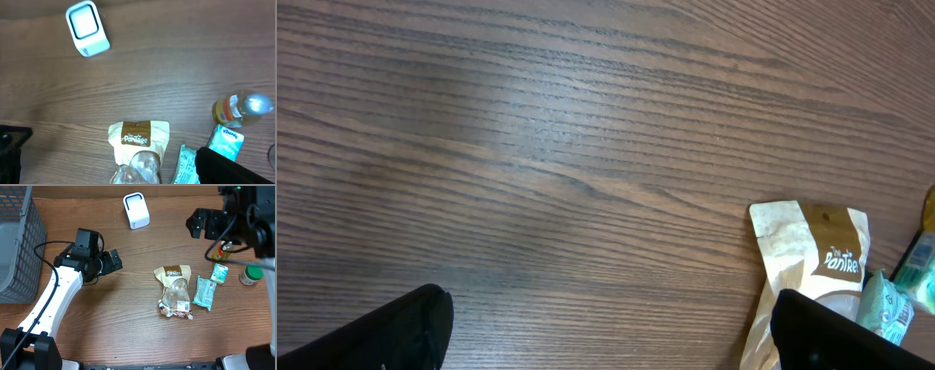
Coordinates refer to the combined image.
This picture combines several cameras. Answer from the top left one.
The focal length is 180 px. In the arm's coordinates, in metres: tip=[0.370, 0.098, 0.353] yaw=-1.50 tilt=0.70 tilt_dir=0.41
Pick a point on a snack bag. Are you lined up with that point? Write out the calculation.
Snack bag: pixel (138, 151)
Where the gripper would land, going straight down: (150, 137)
Offset right in the image: about -0.029 m
Offset up in the image: about -0.031 m
Image right, in the arm's axes = (cos(yaw), sin(yaw)) = (cos(-1.50), sin(-1.50)) = (0.071, -0.997)
Image up, in the arm's axes = (-sin(yaw), cos(yaw)) = (0.997, 0.071)
Move = offset right * image right + offset up * image up = -0.029 * (0.071, -0.997) + (-0.031) * (0.997, 0.071) = (-0.033, 0.027) m
Target = tip + move = (0.370, 0.098) + (-0.033, 0.027) = (0.337, 0.125) m
Length of the move = sqrt((-0.033)^2 + 0.027^2) = 0.043 m
Lined up (within 0.02 m)? 0.043 >= 0.02, so no
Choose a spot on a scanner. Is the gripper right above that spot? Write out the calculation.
Scanner: pixel (85, 27)
Where the gripper would land, going straight down: (150, 137)
Offset right in the image: about -0.156 m
Offset up in the image: about 0.283 m
Image right, in the arm's axes = (cos(yaw), sin(yaw)) = (cos(-1.50), sin(-1.50)) = (0.071, -0.997)
Image up, in the arm's axes = (-sin(yaw), cos(yaw)) = (0.997, 0.071)
Move = offset right * image right + offset up * image up = -0.156 * (0.071, -0.997) + 0.283 * (0.997, 0.071) = (0.271, 0.176) m
Target = tip + move = (0.370, 0.098) + (0.271, 0.176) = (0.641, 0.274) m
Length of the move = sqrt(0.271^2 + 0.176^2) = 0.323 m
Lined up (within 0.02 m)? 0.323 >= 0.02, so no
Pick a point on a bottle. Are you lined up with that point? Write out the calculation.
Bottle: pixel (238, 109)
Where the gripper would land, going straight down: (150, 137)
Offset right in the image: about 0.146 m
Offset up in the image: about 0.048 m
Image right, in the arm's axes = (cos(yaw), sin(yaw)) = (cos(-1.50), sin(-1.50)) = (0.071, -0.997)
Image up, in the arm's axes = (-sin(yaw), cos(yaw)) = (0.997, 0.071)
Move = offset right * image right + offset up * image up = 0.146 * (0.071, -0.997) + 0.048 * (0.997, 0.071) = (0.058, -0.142) m
Target = tip + move = (0.370, 0.098) + (0.058, -0.142) = (0.428, -0.044) m
Length of the move = sqrt(0.058^2 + (-0.142)^2) = 0.153 m
Lined up (within 0.02 m)? 0.153 >= 0.02, so no
